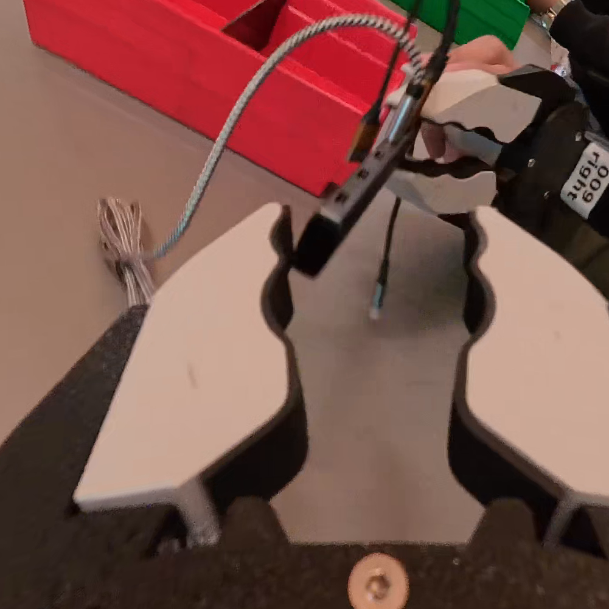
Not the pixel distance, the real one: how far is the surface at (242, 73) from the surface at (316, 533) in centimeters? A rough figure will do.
roughly 31 cm
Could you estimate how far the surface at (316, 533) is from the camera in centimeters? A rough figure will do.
Somewhere near 29 cm.
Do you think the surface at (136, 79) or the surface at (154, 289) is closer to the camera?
That's the surface at (154, 289).
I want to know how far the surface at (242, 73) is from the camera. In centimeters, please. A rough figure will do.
Somewhere near 36 cm.
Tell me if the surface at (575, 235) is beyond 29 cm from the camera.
yes
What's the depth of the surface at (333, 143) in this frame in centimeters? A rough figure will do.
The depth is 38 cm.
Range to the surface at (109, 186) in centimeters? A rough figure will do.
Around 37 cm.
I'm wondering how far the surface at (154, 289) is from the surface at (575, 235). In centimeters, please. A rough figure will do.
32 cm or so.
